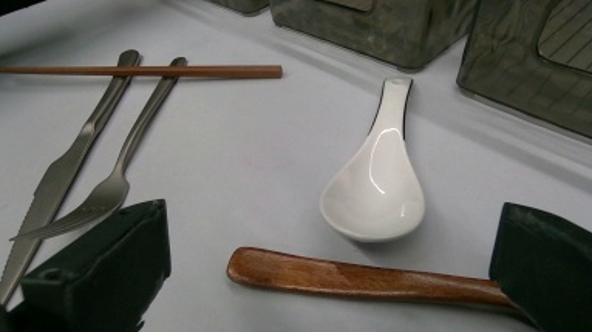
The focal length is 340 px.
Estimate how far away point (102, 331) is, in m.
0.061
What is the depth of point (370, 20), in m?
0.215
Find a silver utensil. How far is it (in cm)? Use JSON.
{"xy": [105, 199], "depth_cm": 18.2}
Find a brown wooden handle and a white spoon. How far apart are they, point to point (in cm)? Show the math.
Brown wooden handle: pixel (261, 267), depth ≈ 13.7 cm
White spoon: pixel (371, 198), depth ≈ 14.4 cm
Difference across the image ≈ 5.4 cm
Depth difference = 14.4 − 13.7 = 0.7 cm
Straight-line distance = √(difference across the image² + depth difference²) = √(5.4² + 0.7²) = 5.4 cm
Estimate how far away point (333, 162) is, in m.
0.176
